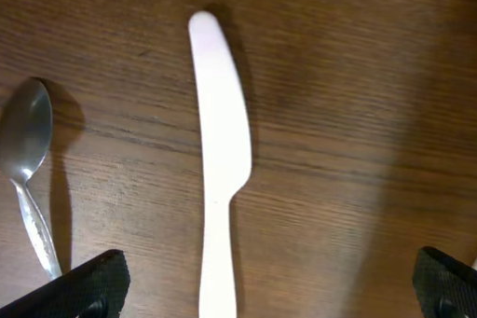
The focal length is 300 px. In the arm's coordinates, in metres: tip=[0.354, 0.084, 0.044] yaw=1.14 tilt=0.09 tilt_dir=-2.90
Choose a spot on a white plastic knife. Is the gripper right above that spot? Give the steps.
White plastic knife: pixel (221, 157)
Going straight down, the gripper lands at: (277, 186)
Offset right in the picture: about -0.025 m
Offset up in the picture: about 0.015 m
Picture right, in the arm's axes = (cos(yaw), sin(yaw)) = (cos(1.14), sin(1.14)) = (0.418, 0.909)
Picture up, in the arm's axes = (-sin(yaw), cos(yaw)) = (-0.909, 0.418)
Move = offset right * picture right + offset up * picture up = -0.025 * (0.418, 0.909) + 0.015 * (-0.909, 0.418) = (-0.024, -0.016) m
Target = tip + move = (0.354, 0.084) + (-0.024, -0.016) = (0.330, 0.068) m
Length of the move = sqrt((-0.024)^2 + (-0.016)^2) = 0.029 m
Lined up (within 0.02 m)? 0.029 >= 0.02, so no
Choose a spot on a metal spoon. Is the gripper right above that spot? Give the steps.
Metal spoon: pixel (25, 147)
Going straight down, the gripper lands at: (277, 186)
Offset right in the picture: about -0.109 m
Offset up in the picture: about 0.021 m
Picture right, in the arm's axes = (cos(yaw), sin(yaw)) = (cos(1.14), sin(1.14)) = (0.418, 0.909)
Picture up, in the arm's axes = (-sin(yaw), cos(yaw)) = (-0.909, 0.418)
Move = offset right * picture right + offset up * picture up = -0.109 * (0.418, 0.909) + 0.021 * (-0.909, 0.418) = (-0.065, -0.090) m
Target = tip + move = (0.354, 0.084) + (-0.065, -0.090) = (0.289, -0.006) m
Length of the move = sqrt((-0.065)^2 + (-0.090)^2) = 0.111 m
Lined up (within 0.02 m)? 0.111 >= 0.02, so no
